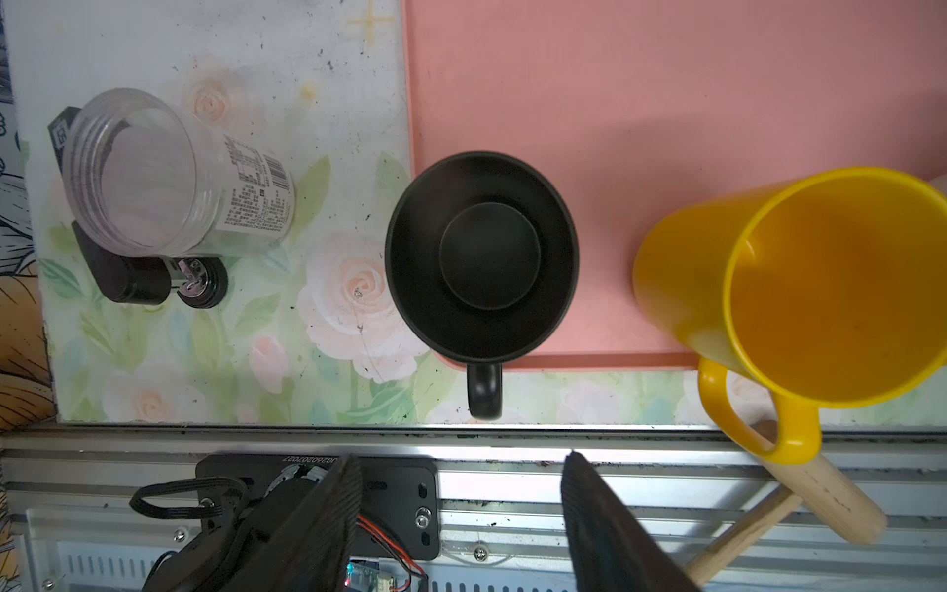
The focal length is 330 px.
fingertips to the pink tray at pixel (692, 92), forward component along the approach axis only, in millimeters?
Around 175 millimeters to go.

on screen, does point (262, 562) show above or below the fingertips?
In the picture, point (262, 562) is below the fingertips.

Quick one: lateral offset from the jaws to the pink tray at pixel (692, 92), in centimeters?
14.4 centimeters right, approximately.

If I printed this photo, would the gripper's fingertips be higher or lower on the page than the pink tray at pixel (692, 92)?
The gripper's fingertips are lower in the photo.

